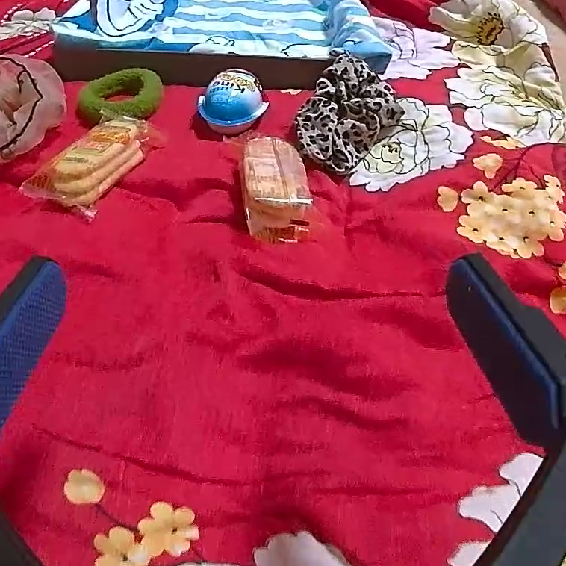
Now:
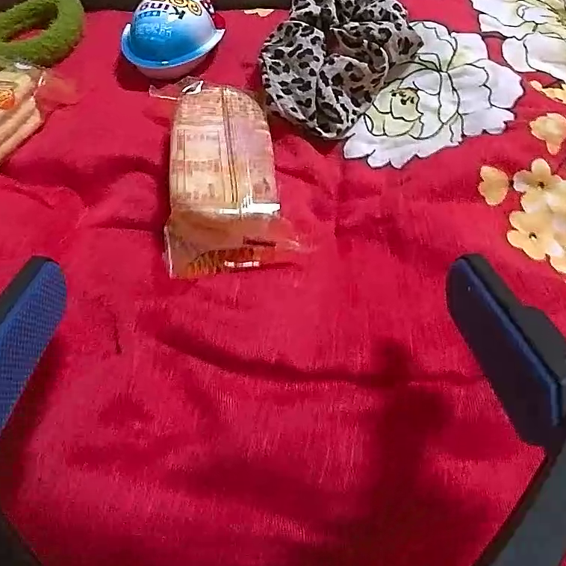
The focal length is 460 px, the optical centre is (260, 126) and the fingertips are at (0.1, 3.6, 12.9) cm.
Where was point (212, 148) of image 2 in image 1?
[270, 169]
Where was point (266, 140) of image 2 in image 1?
[302, 168]
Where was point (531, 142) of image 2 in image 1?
[475, 172]
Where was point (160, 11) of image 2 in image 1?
[228, 87]
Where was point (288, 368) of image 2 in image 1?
[318, 289]
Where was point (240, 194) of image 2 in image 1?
[289, 193]
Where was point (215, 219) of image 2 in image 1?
[274, 205]
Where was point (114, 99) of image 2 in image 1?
[193, 145]
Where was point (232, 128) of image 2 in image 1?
[281, 160]
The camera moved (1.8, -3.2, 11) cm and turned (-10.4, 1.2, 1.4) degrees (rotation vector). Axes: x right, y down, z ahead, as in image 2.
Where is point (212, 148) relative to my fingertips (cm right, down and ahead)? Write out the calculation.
In image 1: (270, 169)
Lens distortion: small
Without the rotation = (270, 169) rotated by (10.4, -1.2, -1.4) degrees = (260, 85)
Parallax in y = 85 − 148 = -63 px
Pixels from centre = 85 − 126 = -41 px
Depth = (focal length × move down − pixels from centre × move ahead) ÷ parallax = (460 × (-3.2) − (-41) × 11) ÷ (-63) = (-1472 − (-451)) ÷ (-63) = -1021 ÷ (-63) = 16.2 cm
Right of the camera = (x − centre x) × depth ÷ focal length = (212 − 260) × 16.2 ÷ 460 = -1.7 cm
Down from the camera = (y − centre y) × depth ÷ focal length = (148 − 126) × 16.2 ÷ 460 = 0.8 cm
Offset = (right, down, depth) − fingertips = (-1.7, 0.8, 16.2) − (0.1, 3.6, 12.9) = (-1.8, -2.8, 3.3) cm
Between the fingers? no
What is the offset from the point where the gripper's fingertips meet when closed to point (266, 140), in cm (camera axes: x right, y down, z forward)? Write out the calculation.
In image 1: (302, 168)
Lens distortion: small
Without the rotation = (302, 168) rotated by (10.4, -1.2, -1.4) degrees = (292, 83)
Parallax in y = 83 − 140 = -57 px
Pixels from centre = 83 − 126 = -43 px
Depth = (focal length × move down − pixels from centre × move ahead) ÷ parallax = (460 × (-3.2) − (-43) × 11) ÷ (-57) = (-1472 − (-473)) ÷ (-57) = -999 ÷ (-57) = 17.5 cm
Right of the camera = (x − centre x) × depth ÷ focal length = (266 − 260) × 17.5 ÷ 460 = 0.2 cm
Down from the camera = (y − centre y) × depth ÷ focal length = (140 − 126) × 17.5 ÷ 460 = 0.5 cm
Offset = (right, down, depth) − fingertips = (0.2, 0.5, 17.5) − (0.1, 3.6, 12.9) = (0.1, -3.1, 4.6) cm
Between the fingers? no
